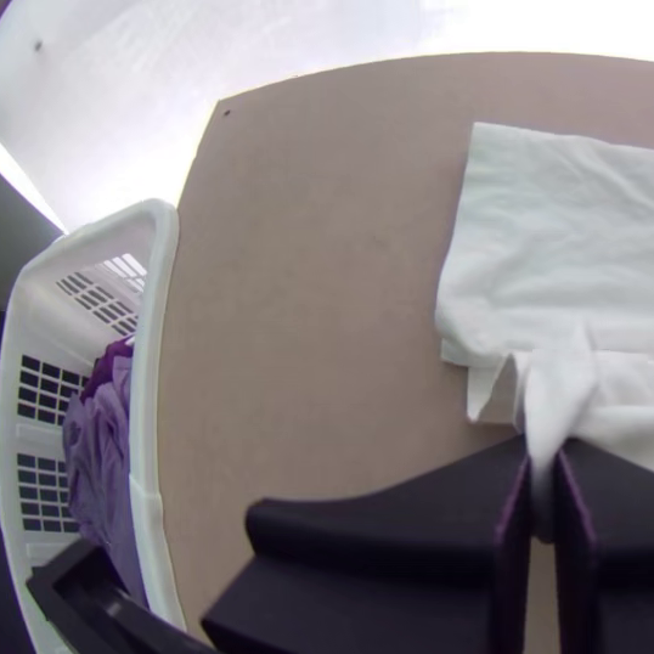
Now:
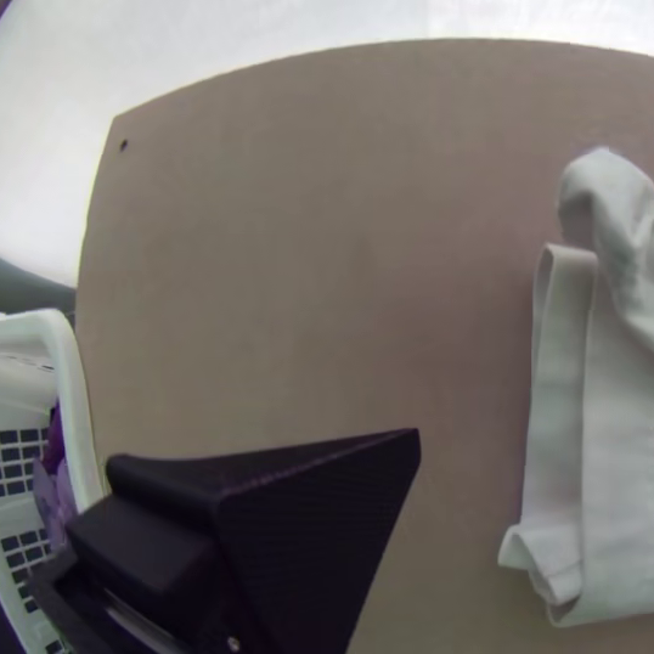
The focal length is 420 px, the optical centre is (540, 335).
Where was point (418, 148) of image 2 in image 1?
[414, 101]
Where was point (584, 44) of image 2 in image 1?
[508, 49]
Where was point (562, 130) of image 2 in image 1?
[493, 88]
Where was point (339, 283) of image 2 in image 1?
[368, 157]
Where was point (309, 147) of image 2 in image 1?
[354, 104]
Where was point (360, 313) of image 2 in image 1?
[378, 169]
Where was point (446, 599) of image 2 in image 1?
[408, 332]
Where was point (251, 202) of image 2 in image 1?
[319, 128]
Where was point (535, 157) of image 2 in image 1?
[477, 100]
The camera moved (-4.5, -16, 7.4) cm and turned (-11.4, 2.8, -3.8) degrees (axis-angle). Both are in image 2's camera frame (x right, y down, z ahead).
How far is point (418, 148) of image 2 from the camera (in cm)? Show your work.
In image 1: (414, 101)
Lens distortion: too large to triangulate
Depth ≈ 15.6 cm
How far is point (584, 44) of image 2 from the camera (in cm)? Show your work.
In image 1: (508, 49)
Lens distortion: too large to triangulate
Depth ≈ 17.5 cm
